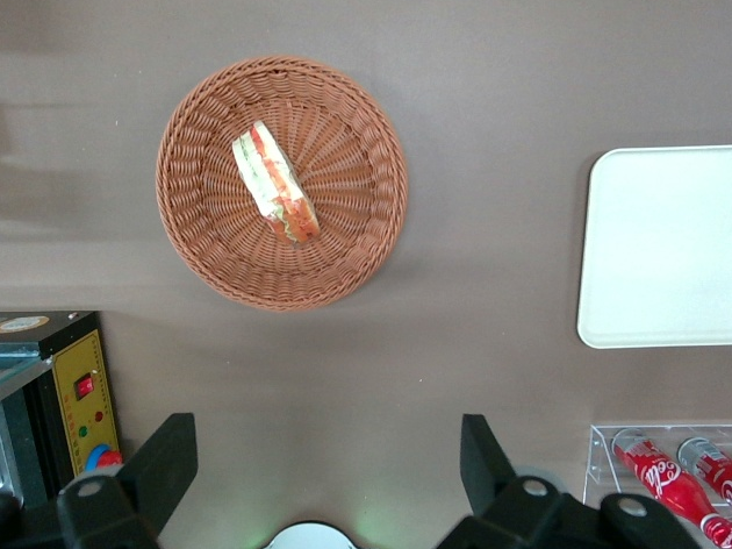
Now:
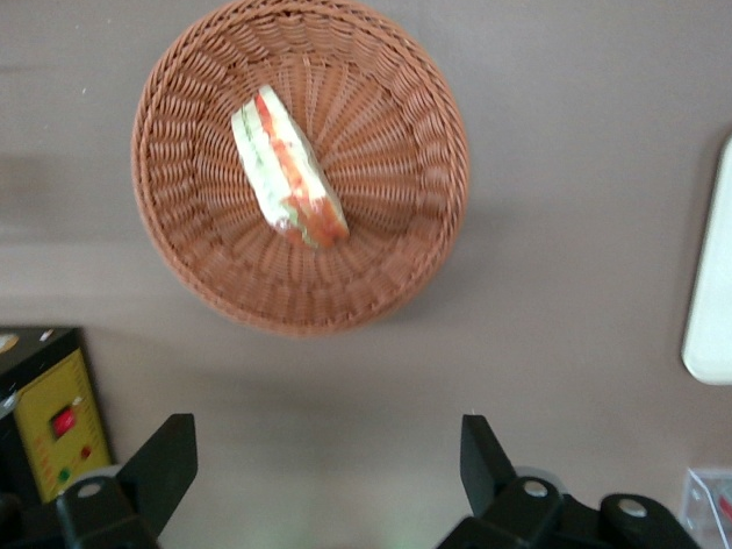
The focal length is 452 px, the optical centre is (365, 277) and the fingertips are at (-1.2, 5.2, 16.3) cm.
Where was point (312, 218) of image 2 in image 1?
[293, 214]
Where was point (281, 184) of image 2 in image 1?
[271, 189]
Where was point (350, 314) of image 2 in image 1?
[320, 293]
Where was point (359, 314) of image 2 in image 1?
[327, 293]
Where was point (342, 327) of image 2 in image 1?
[314, 303]
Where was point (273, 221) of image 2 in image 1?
[265, 215]
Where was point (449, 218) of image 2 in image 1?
[393, 218]
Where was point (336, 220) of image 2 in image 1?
[310, 218]
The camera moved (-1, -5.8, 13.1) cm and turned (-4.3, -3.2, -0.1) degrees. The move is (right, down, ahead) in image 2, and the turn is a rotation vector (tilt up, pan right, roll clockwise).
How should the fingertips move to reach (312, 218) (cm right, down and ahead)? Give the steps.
Same point in image 1: (293, 214)
Lens distortion: small
Without the rotation = (293, 214) rotated by (4.3, 3.2, 0.1) degrees = (318, 179)
Shift in y = 179 - 218 = -39 px
Pixels from centre = 179 - 277 = -98 px
Depth = (focal length * move down - pixels from centre * move ahead) / shift = (452 * (-5.8) - (-98) * 13.1) / (-39) = (-2621.6 - (-1283.8)) / (-39) = -1337.8 / (-39) = 34.3 cm
Right of the camera = (x - centre x) * depth / focal length = (312 - 365) * 34.3 / 452 = -4.0 cm
Down from the camera = (y - centre y) * depth / focal length = (218 - 277) * 34.3 / 452 = -4.5 cm
From the fingertips = (right, down, depth) - fingertips = (-4.0, -4.5, 34.3) - (-1.2, 5.2, 16.3) = (-2.8, -9.7, 18.0) cm
Would closing now pinch that exact spot? no
